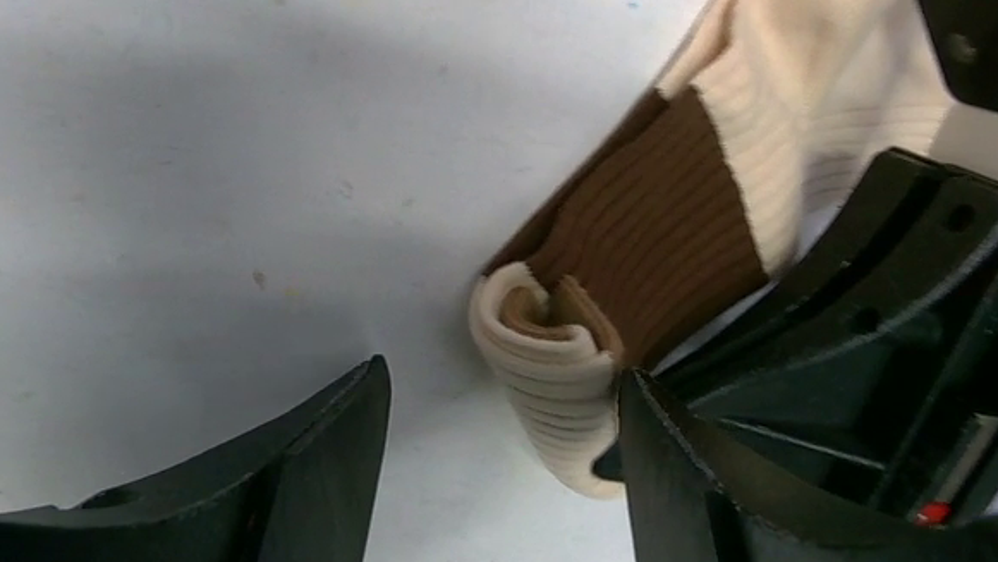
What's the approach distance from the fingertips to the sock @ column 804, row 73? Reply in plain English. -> Close to 9 cm.
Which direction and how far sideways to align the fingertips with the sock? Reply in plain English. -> It comes to 8 cm right.
